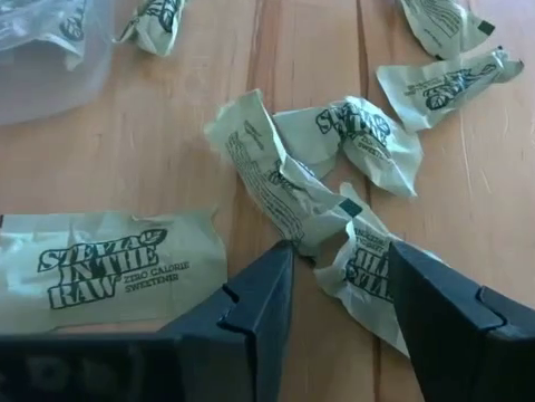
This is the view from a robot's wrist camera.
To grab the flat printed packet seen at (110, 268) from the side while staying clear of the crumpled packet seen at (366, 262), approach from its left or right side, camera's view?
left
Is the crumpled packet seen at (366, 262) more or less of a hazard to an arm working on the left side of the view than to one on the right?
less
